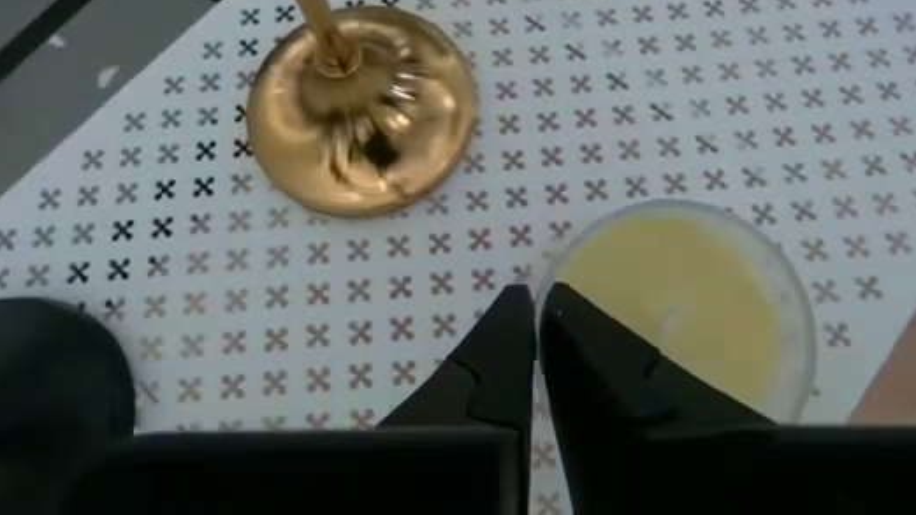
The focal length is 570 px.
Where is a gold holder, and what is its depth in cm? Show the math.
Position in the image: (363, 87)
Endpoints: (274, 49), (456, 46)
Apparent size = sqrt((456 - 274)^2 + (49 - 46)^2) = 182 px
Actual size: about 5.3 cm
Depth = focal length * actual size / apparent size = 570 * 5.3 / 182 = 16.6 cm
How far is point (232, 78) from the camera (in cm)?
17.5
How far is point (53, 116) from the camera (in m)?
1.262
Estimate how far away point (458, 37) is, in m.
0.178
